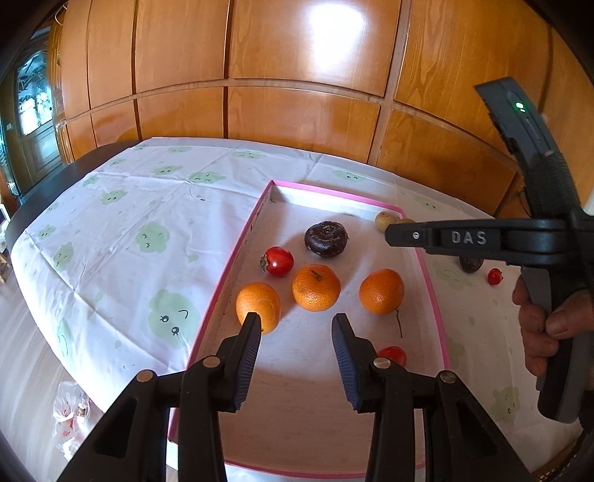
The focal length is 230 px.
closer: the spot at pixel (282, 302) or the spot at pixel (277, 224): The spot at pixel (282, 302).
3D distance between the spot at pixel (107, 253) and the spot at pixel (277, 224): 222 mm.
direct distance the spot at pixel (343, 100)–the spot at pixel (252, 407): 531 mm.
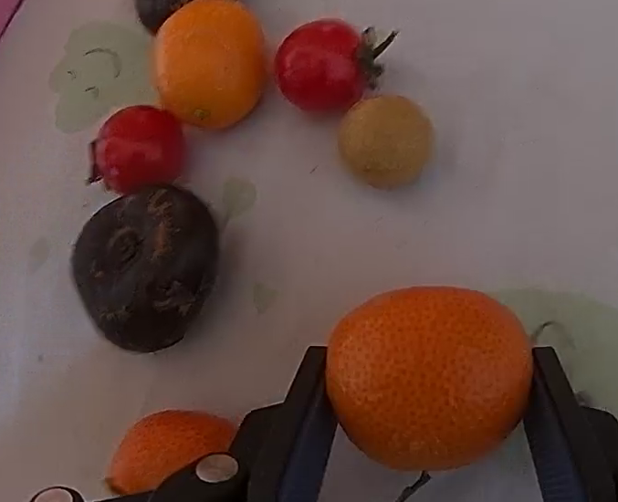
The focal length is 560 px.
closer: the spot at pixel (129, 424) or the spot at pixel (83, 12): The spot at pixel (129, 424).
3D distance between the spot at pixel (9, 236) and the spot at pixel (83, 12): 96 mm.
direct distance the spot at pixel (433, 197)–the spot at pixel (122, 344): 89 mm.
